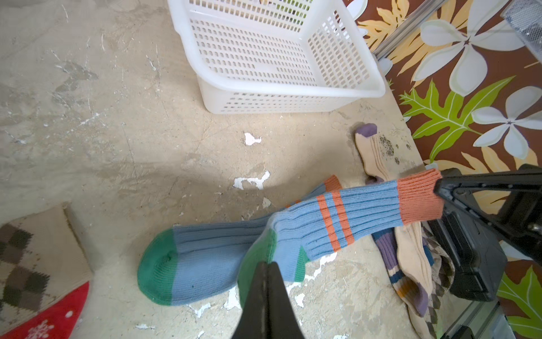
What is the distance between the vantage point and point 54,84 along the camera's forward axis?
211 mm

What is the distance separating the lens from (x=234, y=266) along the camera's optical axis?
0.741ft

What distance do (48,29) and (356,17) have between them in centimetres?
68.5

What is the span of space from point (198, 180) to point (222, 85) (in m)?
0.120

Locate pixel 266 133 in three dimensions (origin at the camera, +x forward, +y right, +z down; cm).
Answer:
(32.4, -0.4, -5.2)

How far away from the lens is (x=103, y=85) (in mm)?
233

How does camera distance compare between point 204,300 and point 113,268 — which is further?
point 204,300

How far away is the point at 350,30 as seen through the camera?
15.04 inches

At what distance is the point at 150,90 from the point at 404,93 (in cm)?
76.1

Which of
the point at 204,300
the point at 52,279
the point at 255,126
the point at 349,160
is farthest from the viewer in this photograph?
the point at 349,160

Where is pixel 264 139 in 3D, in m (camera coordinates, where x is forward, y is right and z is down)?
(0.318, -0.007, -0.042)

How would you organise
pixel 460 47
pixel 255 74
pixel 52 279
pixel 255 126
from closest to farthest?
pixel 52 279
pixel 255 126
pixel 255 74
pixel 460 47

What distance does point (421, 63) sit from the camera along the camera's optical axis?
2.012ft

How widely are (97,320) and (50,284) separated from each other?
48mm

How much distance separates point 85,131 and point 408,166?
653mm

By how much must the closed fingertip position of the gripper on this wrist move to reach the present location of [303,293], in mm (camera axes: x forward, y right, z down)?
(165, 46, 113)

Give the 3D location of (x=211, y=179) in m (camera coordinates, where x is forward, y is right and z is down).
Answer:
(0.255, -0.077, 0.016)

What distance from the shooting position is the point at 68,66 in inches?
8.77

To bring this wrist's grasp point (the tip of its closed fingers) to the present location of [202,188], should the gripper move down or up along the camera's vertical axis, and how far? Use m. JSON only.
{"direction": "up", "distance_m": 0.024}

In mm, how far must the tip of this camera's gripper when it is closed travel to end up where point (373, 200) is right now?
146

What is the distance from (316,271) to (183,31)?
322mm

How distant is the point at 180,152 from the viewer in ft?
0.815

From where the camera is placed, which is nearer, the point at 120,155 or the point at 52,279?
the point at 52,279

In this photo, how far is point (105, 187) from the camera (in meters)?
0.201

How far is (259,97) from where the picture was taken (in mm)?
249

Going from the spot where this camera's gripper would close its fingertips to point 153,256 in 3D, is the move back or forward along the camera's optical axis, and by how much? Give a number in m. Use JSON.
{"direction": "forward", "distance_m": 0.092}

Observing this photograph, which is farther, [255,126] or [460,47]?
[460,47]
